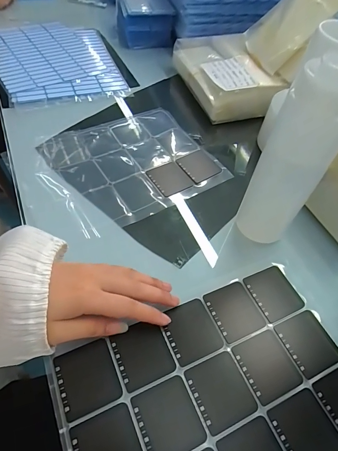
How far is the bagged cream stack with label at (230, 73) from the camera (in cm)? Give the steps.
Opposite edges: (185, 83), (288, 83)
Physical size ≈ 19.1 cm
Size in pixels = 288 − 185 = 103 px
Focal length ≈ 300 px
Depth = focal length × physical size ÷ size in pixels = 300 × 19.1 ÷ 103 = 55.6 cm
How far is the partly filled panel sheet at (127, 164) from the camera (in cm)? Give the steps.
Opposite edges: (37, 146), (232, 176)
Physical size ≈ 29.1 cm
Size in pixels = √((232 − 37)² + (176 − 146)²) = 197 px
Depth = focal length × physical size ÷ size in pixels = 300 × 29.1 ÷ 197 = 44.3 cm
